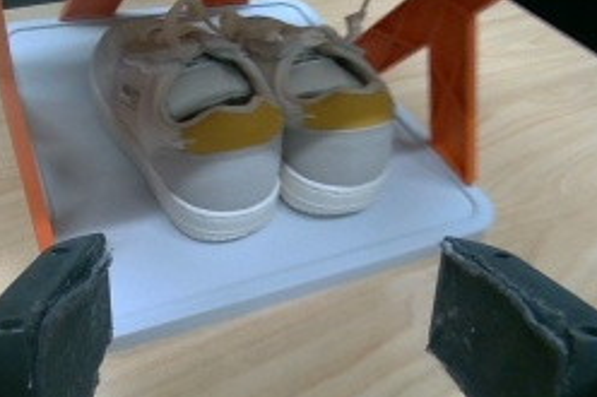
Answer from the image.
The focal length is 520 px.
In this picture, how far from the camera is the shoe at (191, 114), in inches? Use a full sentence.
The range from the camera to the shoe at (191, 114) is 9.3 inches.
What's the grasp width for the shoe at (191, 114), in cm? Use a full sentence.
The shoe at (191, 114) is approximately 7.6 centimetres in width.
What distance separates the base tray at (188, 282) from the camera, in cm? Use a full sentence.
From the lens, the base tray at (188, 282) is about 24.6 centimetres away.
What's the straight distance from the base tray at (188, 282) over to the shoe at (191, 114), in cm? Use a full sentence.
The distance separating the base tray at (188, 282) and the shoe at (191, 114) is roughly 7.7 centimetres.
